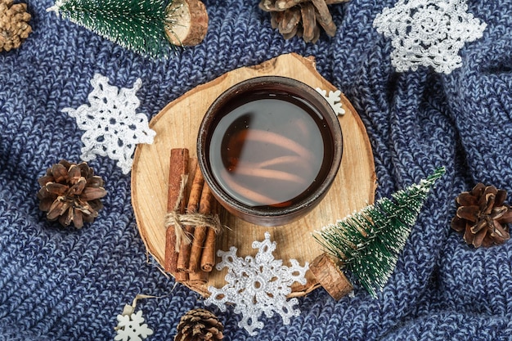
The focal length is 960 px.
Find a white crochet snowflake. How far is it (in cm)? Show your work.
Pixel: (258, 285)
Endpoints: (209, 291), (305, 279)
Apparent size = sqrt((305 - 209)^2 + (291 - 279)^2) = 97 px
True size ≈ 6.4 cm
Depth = focal length * true size / apparent size = 960 * 6.4 / 97 = 63.3 cm
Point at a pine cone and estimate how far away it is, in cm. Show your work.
Pixel: (71, 193)
Endpoints: (39, 178), (101, 208)
Apparent size = sqrt((101 - 39)^2 + (208 - 178)^2) = 69 px
True size ≈ 4.8 cm
Depth = focal length * true size / apparent size = 960 * 4.8 / 69 = 66.8 cm
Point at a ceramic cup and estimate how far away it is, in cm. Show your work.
Pixel: (269, 150)
Endpoints: (258, 223), (282, 78)
Apparent size = sqrt((282 - 258)^2 + (223 - 78)^2) = 147 px
True size ≈ 9.3 cm
Depth = focal length * true size / apparent size = 960 * 9.3 / 147 = 60.7 cm
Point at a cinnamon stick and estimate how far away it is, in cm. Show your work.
Pixel: (175, 204)
Endpoints: (170, 272), (180, 148)
Apparent size = sqrt((180 - 170)^2 + (272 - 148)^2) = 124 px
True size ≈ 8.2 cm
Depth = focal length * true size / apparent size = 960 * 8.2 / 124 = 63.5 cm
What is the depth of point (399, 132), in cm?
67.3
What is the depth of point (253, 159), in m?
0.61
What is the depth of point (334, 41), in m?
0.69
